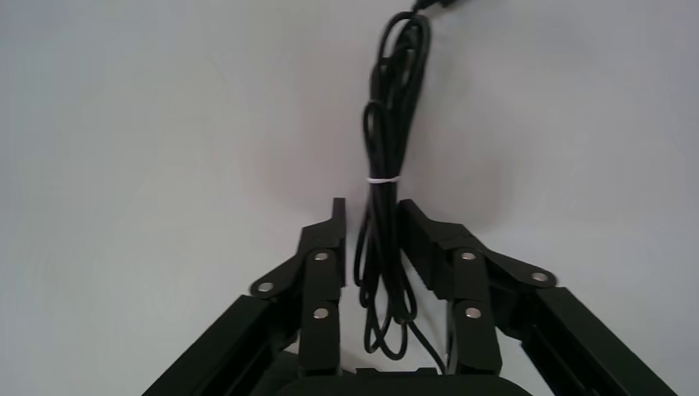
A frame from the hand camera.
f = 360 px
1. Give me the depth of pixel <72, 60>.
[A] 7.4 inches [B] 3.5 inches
A
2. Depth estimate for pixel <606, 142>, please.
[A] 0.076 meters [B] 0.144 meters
B
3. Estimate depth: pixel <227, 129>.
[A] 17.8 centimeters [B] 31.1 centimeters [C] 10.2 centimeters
A
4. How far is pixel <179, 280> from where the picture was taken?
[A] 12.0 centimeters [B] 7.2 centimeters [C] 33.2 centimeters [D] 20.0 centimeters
D
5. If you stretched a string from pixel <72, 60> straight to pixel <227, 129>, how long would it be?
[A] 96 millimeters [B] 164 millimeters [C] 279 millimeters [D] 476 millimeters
A
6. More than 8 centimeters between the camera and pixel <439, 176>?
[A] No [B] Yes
B
